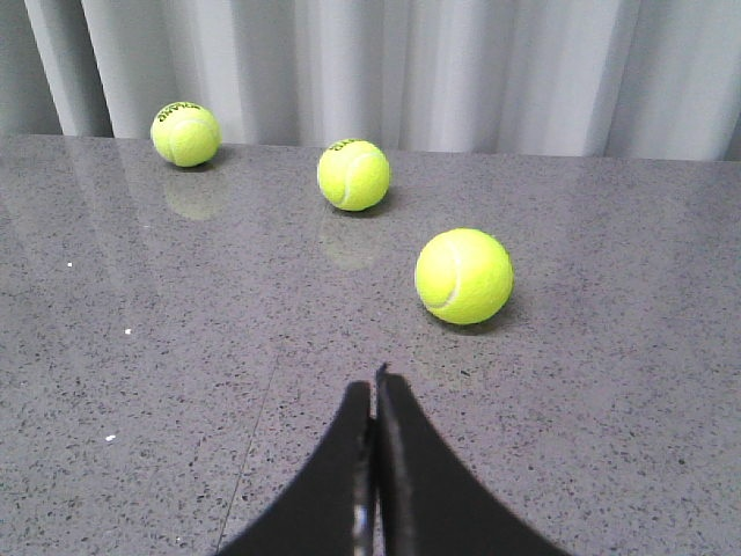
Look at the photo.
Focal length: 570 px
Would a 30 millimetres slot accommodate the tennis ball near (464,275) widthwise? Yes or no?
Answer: No.
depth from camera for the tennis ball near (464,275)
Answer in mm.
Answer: It's about 369 millimetres away.
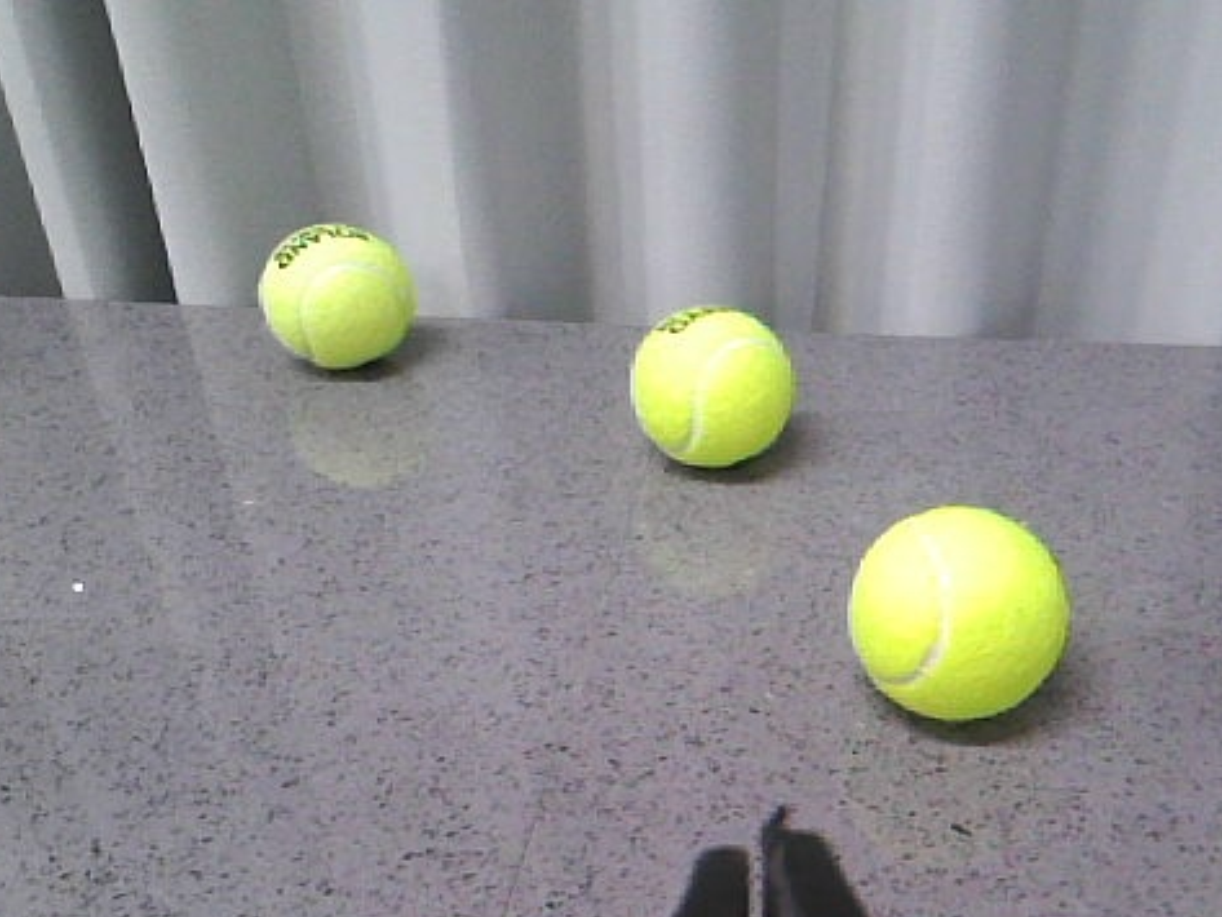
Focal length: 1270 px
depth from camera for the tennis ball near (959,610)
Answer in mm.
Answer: It's about 368 millimetres away.
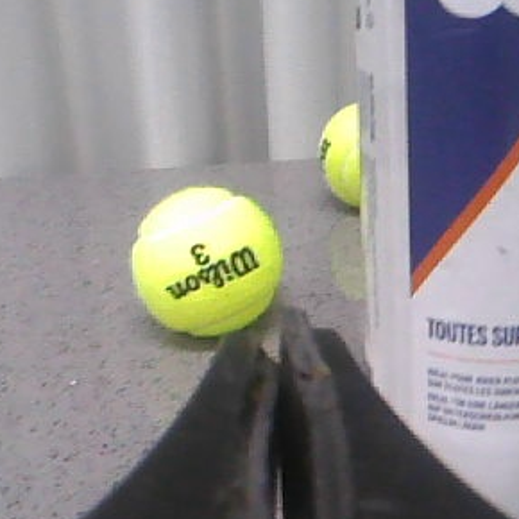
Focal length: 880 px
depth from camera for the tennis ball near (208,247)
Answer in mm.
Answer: It's about 374 millimetres away.
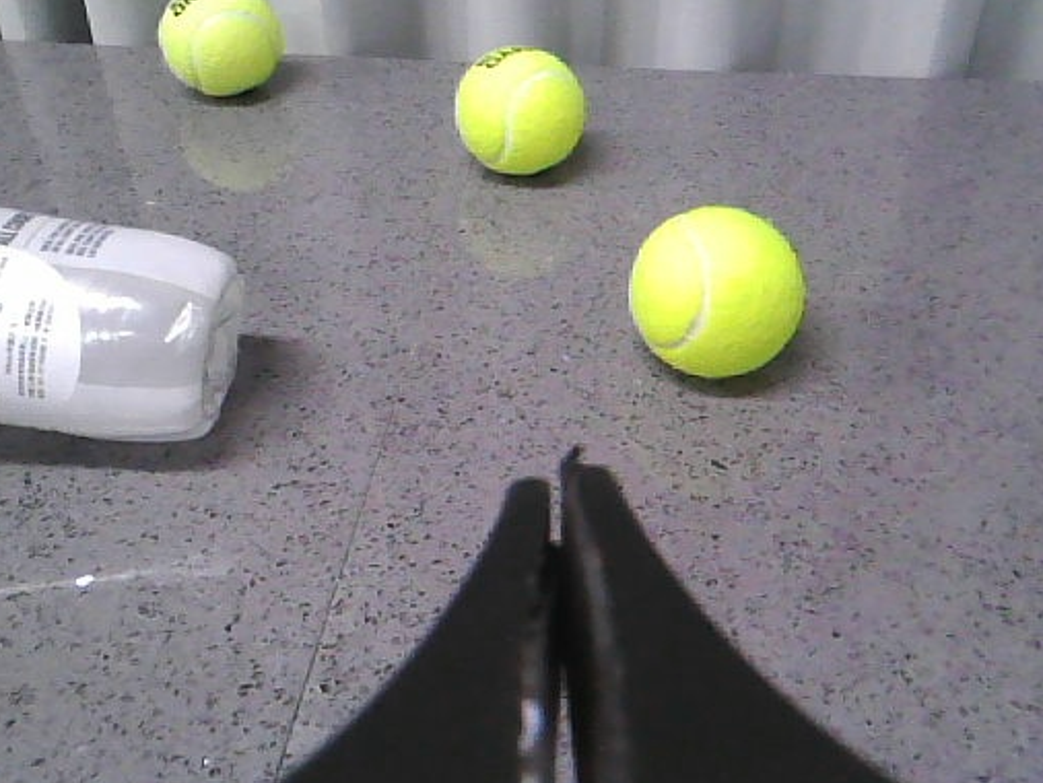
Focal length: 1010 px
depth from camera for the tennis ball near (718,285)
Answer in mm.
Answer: It's about 367 millimetres away.
